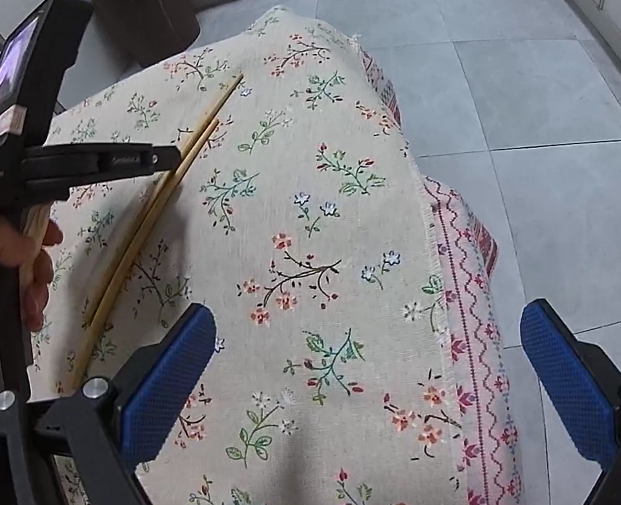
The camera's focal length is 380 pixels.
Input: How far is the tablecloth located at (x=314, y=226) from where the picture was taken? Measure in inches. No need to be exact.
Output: 9
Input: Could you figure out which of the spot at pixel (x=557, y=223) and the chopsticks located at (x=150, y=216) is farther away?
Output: spot at pixel (x=557, y=223)
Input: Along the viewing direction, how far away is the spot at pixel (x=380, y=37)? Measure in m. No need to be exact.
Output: 0.69
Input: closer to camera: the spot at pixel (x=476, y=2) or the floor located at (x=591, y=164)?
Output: floor located at (x=591, y=164)
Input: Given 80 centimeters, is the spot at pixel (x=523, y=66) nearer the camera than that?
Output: Yes
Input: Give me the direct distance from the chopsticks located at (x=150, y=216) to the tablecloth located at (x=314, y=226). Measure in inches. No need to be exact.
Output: 5
